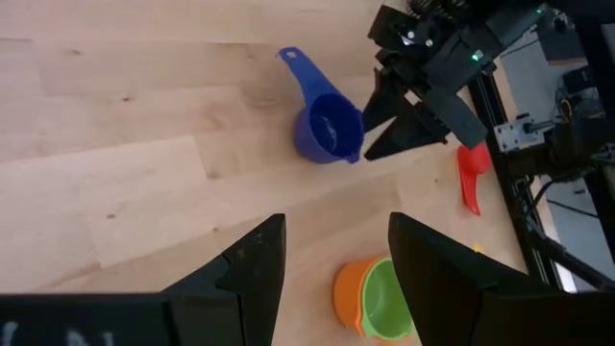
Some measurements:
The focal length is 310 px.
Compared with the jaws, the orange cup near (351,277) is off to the right.
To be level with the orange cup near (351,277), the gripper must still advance 17.7 cm.
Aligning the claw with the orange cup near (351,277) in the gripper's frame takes 3.3 cm to the right and 15.9 cm down.
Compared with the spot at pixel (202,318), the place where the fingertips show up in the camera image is higher.
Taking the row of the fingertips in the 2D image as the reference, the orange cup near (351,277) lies below it.
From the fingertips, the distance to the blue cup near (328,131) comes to 27.0 cm.
